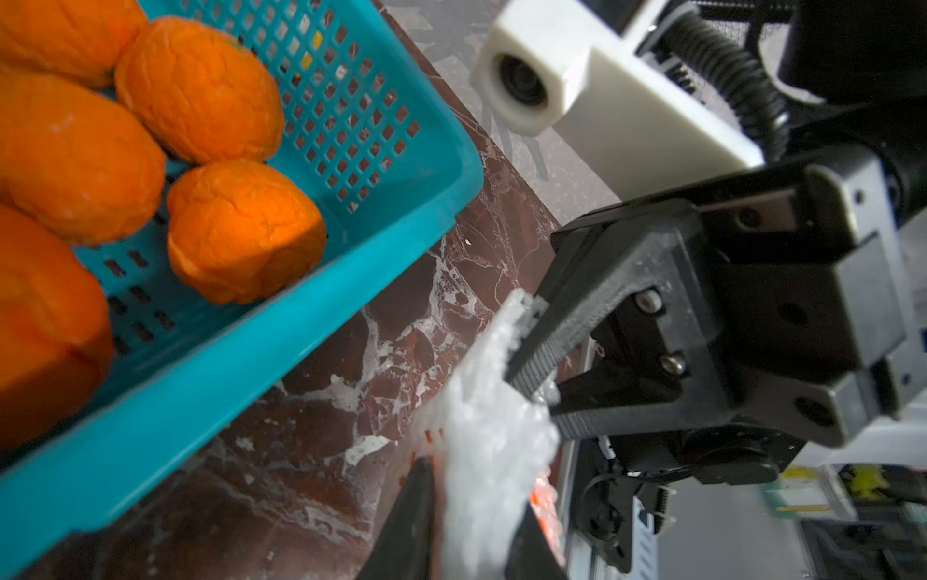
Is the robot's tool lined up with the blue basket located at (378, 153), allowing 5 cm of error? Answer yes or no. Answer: no
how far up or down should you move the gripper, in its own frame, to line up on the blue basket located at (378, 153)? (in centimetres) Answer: up 6.6 cm
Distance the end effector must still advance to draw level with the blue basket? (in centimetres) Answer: 16.1 cm
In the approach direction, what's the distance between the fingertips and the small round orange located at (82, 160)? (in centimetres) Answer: 6.0 cm
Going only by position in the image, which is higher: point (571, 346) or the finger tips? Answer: point (571, 346)
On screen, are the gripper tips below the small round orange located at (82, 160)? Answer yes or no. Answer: yes
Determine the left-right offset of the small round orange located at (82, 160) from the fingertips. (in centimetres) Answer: left 13.4 cm
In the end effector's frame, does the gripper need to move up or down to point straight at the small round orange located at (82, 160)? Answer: up
